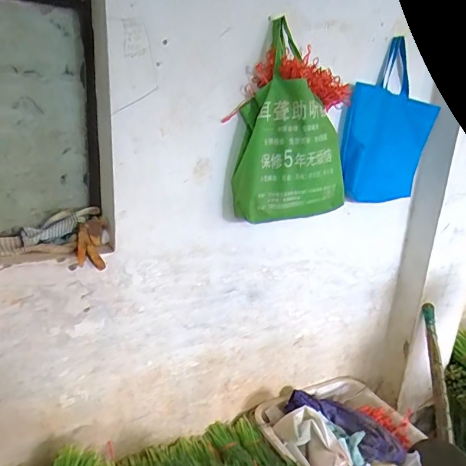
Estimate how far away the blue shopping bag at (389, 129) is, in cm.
120.4
